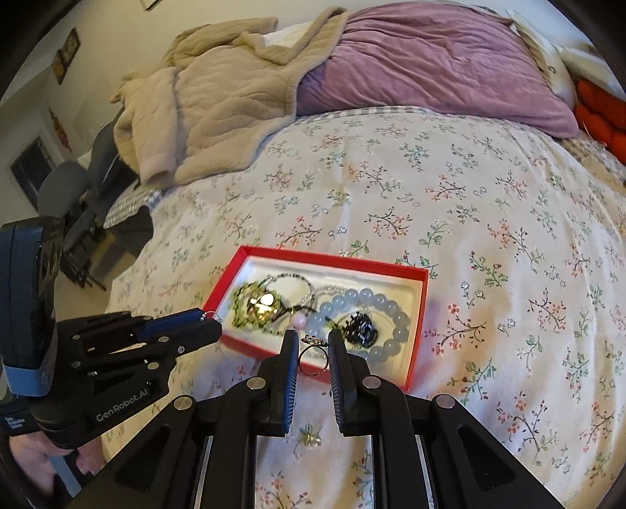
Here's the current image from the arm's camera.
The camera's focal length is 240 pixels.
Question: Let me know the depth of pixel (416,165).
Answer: Depth: 306 millimetres.

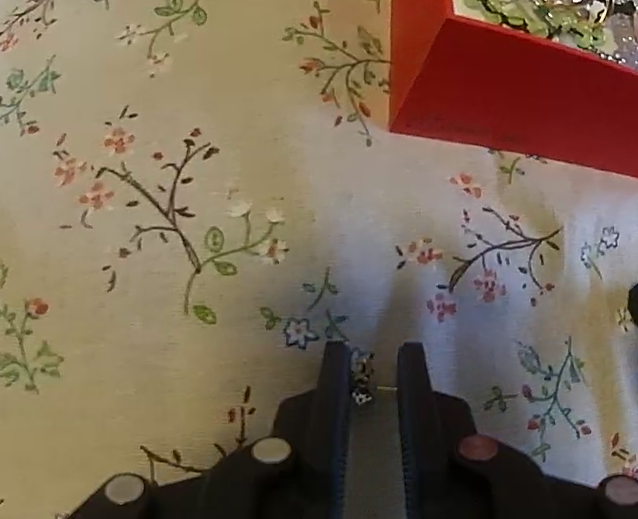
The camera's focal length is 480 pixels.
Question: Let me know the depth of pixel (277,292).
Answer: Depth: 134 millimetres.

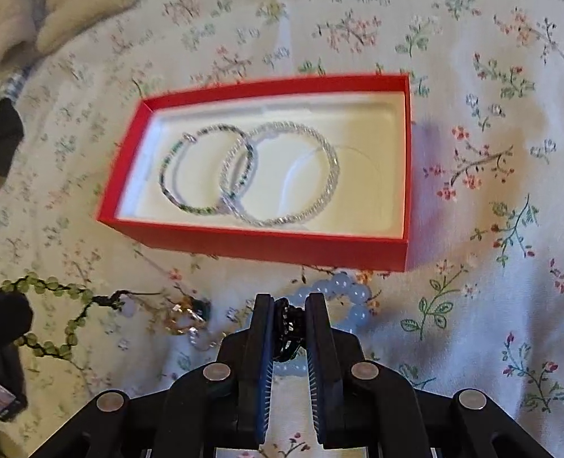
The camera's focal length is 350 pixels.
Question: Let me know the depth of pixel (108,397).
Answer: Depth: 67 millimetres.

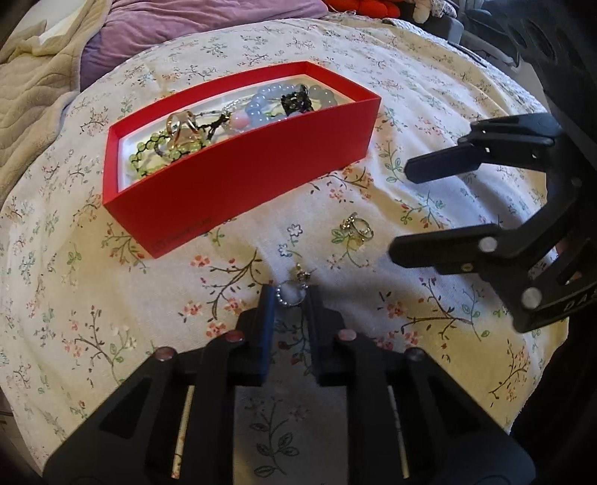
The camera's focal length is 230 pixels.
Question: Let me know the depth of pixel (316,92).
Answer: Depth: 159 millimetres.

